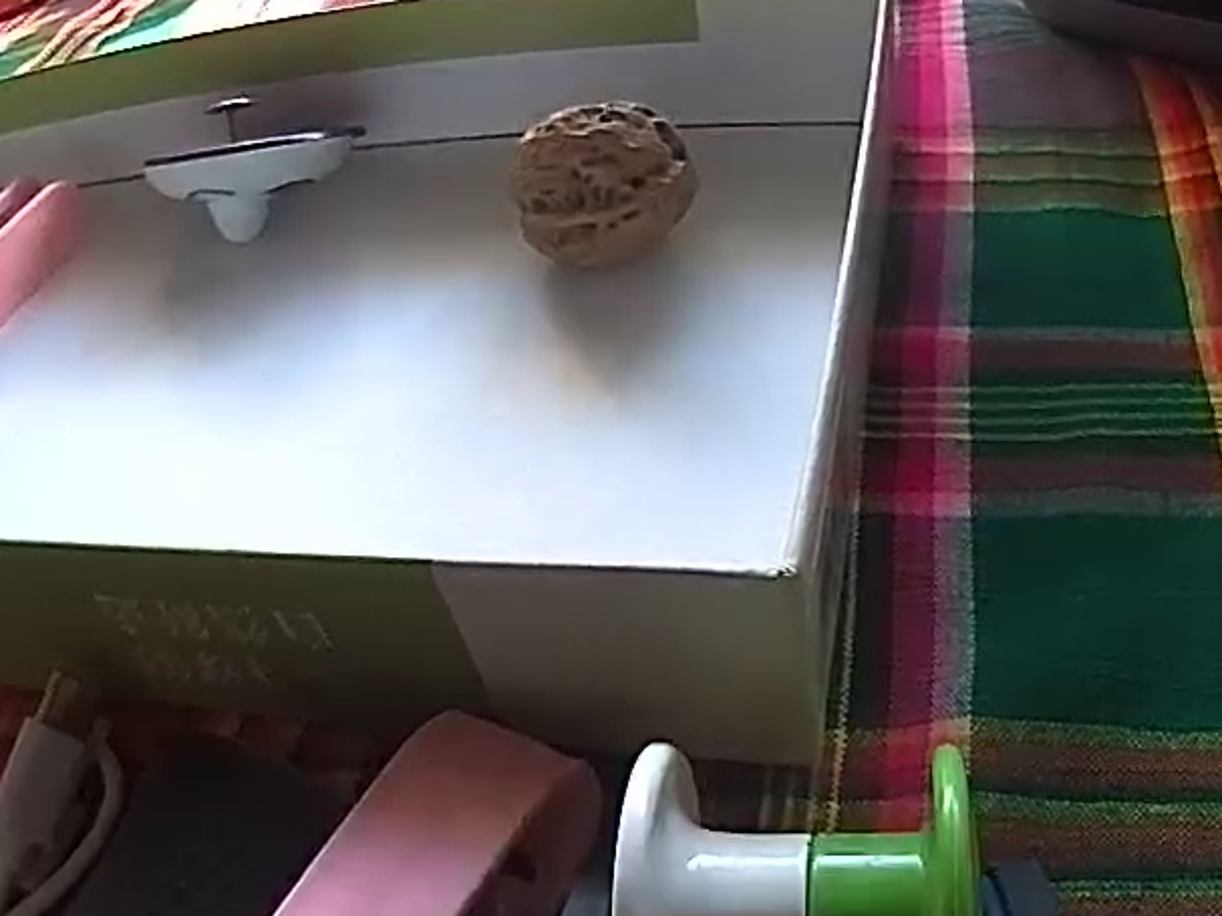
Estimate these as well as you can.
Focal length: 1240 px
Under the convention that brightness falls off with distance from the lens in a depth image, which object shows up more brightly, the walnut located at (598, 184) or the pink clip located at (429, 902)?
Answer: The pink clip
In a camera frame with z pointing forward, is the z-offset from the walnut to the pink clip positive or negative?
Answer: Negative
